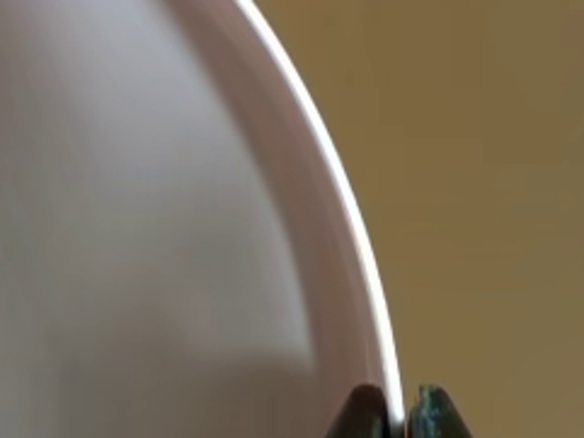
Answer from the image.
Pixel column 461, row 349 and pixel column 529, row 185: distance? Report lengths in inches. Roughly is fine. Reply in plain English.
Going straight from pixel column 461, row 349 to pixel column 529, row 185 covers 6 in.
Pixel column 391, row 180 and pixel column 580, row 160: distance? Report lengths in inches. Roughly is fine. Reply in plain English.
Going straight from pixel column 391, row 180 to pixel column 580, row 160 covers 5 in.
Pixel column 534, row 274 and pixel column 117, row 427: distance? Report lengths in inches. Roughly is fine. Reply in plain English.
Going straight from pixel column 534, row 274 to pixel column 117, row 427 covers 17 in.
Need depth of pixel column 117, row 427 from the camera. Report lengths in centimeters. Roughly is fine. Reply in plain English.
Relative to the camera, pixel column 117, row 427 sits at a depth of 13 cm.
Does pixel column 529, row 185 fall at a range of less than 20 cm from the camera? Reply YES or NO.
NO
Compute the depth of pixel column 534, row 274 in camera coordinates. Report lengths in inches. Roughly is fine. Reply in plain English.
Relative to the camera, pixel column 534, row 274 sits at a depth of 21 in.
